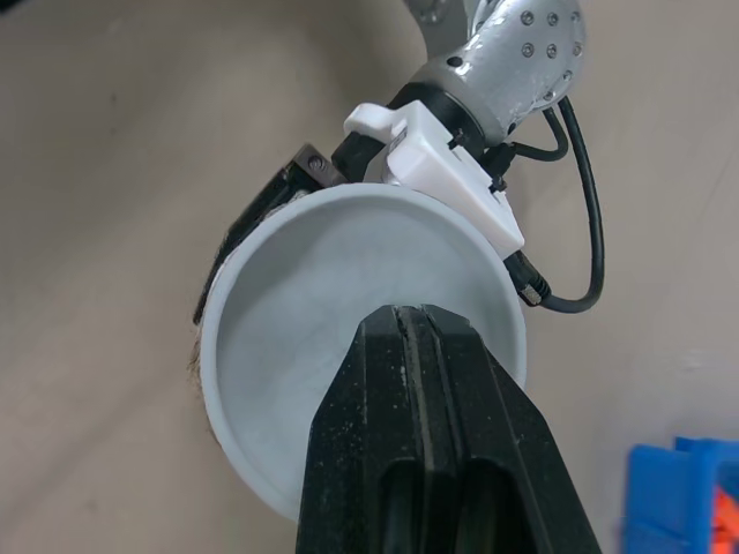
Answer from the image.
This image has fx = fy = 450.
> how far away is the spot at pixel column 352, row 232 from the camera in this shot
Its depth is about 9.8 cm.
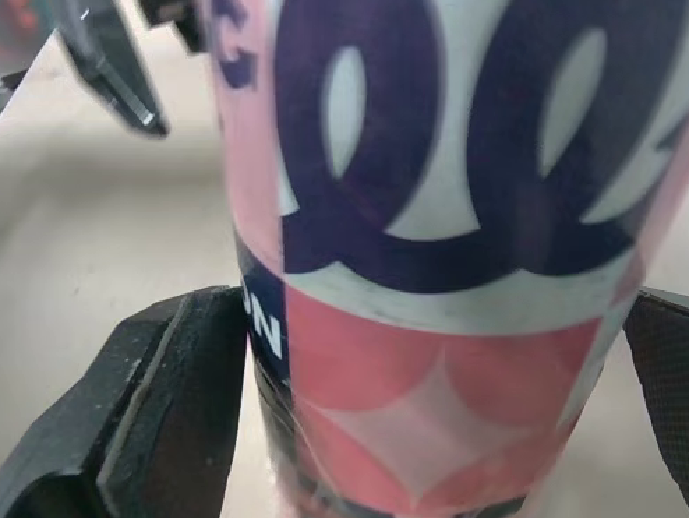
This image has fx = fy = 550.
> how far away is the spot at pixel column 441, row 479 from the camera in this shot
Its depth is about 6.9 cm.
